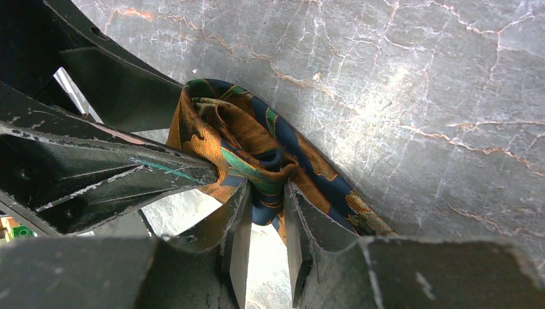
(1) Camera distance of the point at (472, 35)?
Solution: 0.105 m
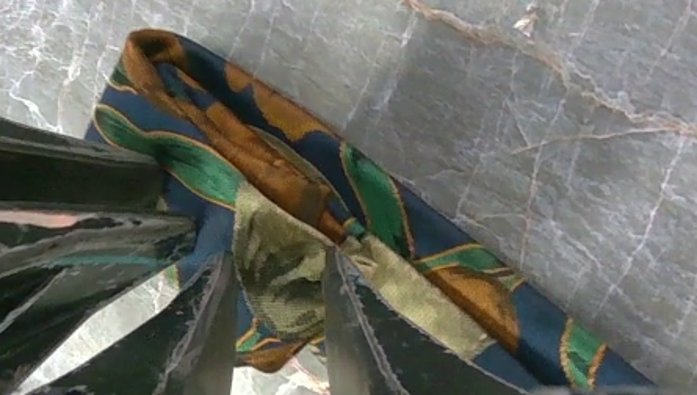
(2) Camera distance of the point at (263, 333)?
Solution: 0.159 m
